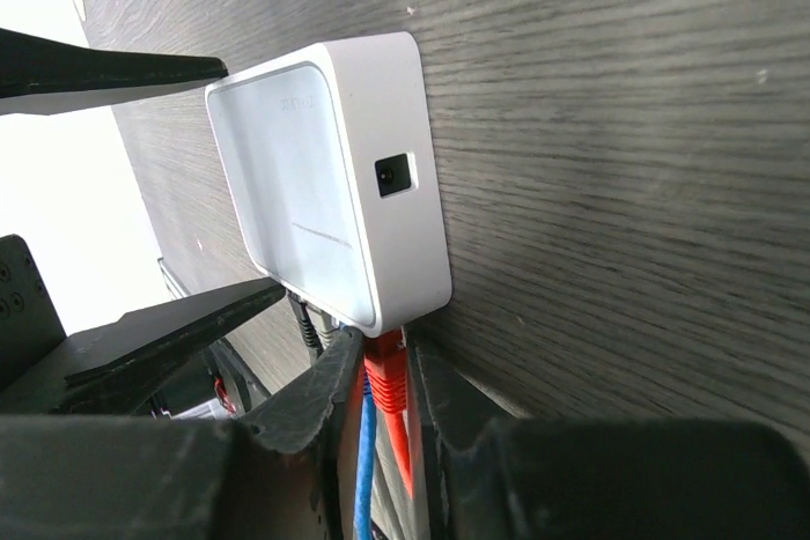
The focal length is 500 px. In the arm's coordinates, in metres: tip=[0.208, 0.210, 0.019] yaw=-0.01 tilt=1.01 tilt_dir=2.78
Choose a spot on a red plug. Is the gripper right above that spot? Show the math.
Red plug: at (385, 376)
Where the gripper would land: (411, 324)
Gap right in the picture ≈ 0.007 m, after correcting for the viewing angle (in raw pixels, the point is left of the landing spot)
Gap up in the picture ≈ -0.009 m
Picture right, in the arm's axes = (cos(yaw), sin(yaw)) = (cos(-0.01), sin(-0.01)) = (1.000, -0.010)
Picture up, in the arm's axes = (-sin(yaw), cos(yaw)) = (0.010, 1.000)
Move = gap right * picture right + gap up * picture up = 0.007 * (1.000, -0.010) + (-0.009) * (0.010, 1.000) = (0.007, -0.009) m
Goal = tip + move = (0.208, 0.210) + (0.007, -0.009) = (0.215, 0.201) m
Distance to move = sqrt(0.007^2 + (-0.009)^2) = 0.011 m
Lined up (within 0.02 m)? 0.011 < 0.02, so yes
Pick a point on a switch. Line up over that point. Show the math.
Switch: at (307, 197)
Where the gripper would land: (411, 324)
Gap right in the picture ≈ -0.014 m
Gap up in the picture ≈ 0.043 m
Picture right, in the arm's axes = (cos(yaw), sin(yaw)) = (cos(-0.01), sin(-0.01)) = (1.000, -0.010)
Picture up, in the arm's axes = (-sin(yaw), cos(yaw)) = (0.010, 1.000)
Move = gap right * picture right + gap up * picture up = -0.014 * (1.000, -0.010) + 0.043 * (0.010, 1.000) = (-0.014, 0.043) m
Goal = tip + move = (0.208, 0.210) + (-0.014, 0.043) = (0.194, 0.253) m
Distance to move = sqrt((-0.014)^2 + 0.043^2) = 0.045 m
Lined up before moving (within 0.02 m)? 0.045 >= 0.02, so no
